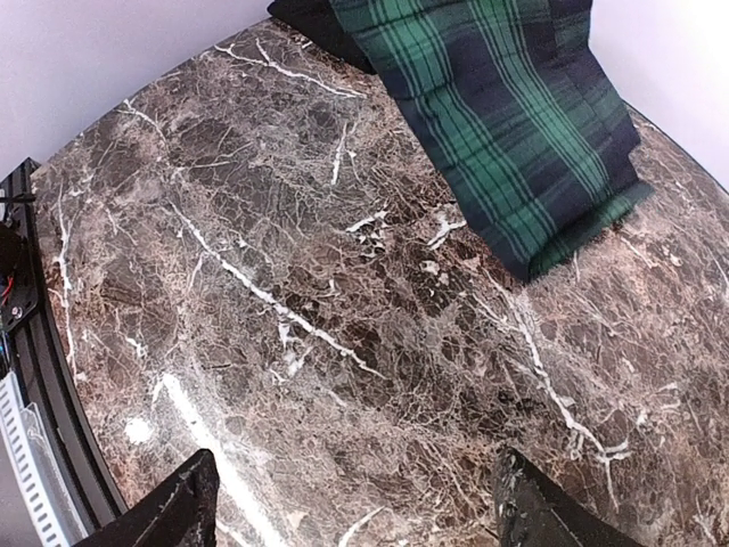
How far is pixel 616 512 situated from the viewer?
215 millimetres

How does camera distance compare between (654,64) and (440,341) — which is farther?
(654,64)

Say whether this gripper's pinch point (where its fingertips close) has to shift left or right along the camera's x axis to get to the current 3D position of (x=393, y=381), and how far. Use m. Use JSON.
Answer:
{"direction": "right", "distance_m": 0.029}

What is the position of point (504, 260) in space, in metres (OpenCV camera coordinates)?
(0.120, -0.011, 0.298)

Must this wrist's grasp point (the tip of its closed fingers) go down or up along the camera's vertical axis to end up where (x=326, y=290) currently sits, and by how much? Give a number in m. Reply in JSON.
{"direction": "up", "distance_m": 0.039}

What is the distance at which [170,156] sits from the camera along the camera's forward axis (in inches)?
16.06

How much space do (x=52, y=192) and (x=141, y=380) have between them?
0.327 metres

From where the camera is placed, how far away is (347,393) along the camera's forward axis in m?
0.280

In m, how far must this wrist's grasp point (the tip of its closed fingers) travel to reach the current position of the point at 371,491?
0.185

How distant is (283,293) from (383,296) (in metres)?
0.083

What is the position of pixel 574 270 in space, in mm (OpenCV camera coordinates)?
(193, -3, 304)

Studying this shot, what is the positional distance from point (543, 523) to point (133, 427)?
322 millimetres

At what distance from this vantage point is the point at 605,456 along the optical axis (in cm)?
23.7

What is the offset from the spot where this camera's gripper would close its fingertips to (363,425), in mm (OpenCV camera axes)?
(7, 58, 176)

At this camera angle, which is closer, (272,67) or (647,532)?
(647,532)

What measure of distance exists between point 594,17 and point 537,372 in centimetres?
46.2

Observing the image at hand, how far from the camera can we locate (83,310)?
1.084 feet

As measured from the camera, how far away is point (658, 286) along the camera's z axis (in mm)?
288

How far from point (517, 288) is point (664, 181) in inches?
9.77

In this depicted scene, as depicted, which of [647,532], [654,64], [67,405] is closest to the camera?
[647,532]

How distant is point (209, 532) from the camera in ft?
0.267

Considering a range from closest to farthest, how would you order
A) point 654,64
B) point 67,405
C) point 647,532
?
1. point 647,532
2. point 67,405
3. point 654,64

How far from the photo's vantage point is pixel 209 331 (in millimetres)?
311

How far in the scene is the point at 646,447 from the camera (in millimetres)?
233

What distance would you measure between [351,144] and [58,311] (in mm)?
361

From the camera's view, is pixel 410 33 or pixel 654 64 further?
pixel 654 64

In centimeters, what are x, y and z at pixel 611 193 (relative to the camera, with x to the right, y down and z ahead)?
(23.0, -7.3, 29.3)
